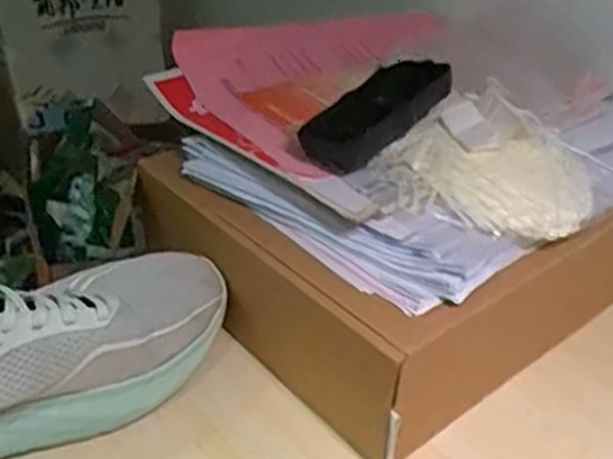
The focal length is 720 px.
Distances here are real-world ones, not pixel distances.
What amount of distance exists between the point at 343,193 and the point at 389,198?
2.9cm

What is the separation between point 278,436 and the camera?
42.0cm

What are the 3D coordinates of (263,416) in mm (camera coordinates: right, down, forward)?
(-26, 112, 430)

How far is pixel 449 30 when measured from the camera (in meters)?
0.64

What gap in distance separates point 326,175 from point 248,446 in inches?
6.58

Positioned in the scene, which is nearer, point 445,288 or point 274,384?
point 445,288

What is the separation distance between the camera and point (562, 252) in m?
0.43

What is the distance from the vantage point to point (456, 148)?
0.45 meters

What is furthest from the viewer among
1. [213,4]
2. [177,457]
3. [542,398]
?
[213,4]

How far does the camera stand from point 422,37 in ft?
2.06

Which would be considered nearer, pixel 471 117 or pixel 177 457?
pixel 177 457

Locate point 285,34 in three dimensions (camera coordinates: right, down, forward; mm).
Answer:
(-17, -159, 588)

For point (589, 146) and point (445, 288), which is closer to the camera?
point (445, 288)

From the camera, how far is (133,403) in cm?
41.3

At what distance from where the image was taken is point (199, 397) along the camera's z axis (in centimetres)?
43.7

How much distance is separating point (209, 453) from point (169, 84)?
269 millimetres

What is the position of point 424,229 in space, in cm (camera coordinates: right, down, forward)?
(6.7, 0.0, 41.0)

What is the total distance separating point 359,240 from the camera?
1.362ft

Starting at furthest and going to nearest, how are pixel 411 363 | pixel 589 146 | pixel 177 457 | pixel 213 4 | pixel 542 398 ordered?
1. pixel 213 4
2. pixel 589 146
3. pixel 542 398
4. pixel 177 457
5. pixel 411 363

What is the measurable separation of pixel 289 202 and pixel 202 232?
0.06 metres

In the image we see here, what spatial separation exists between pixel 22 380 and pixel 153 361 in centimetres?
7.3

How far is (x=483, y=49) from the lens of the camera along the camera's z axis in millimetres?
618

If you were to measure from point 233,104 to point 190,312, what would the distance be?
182 mm
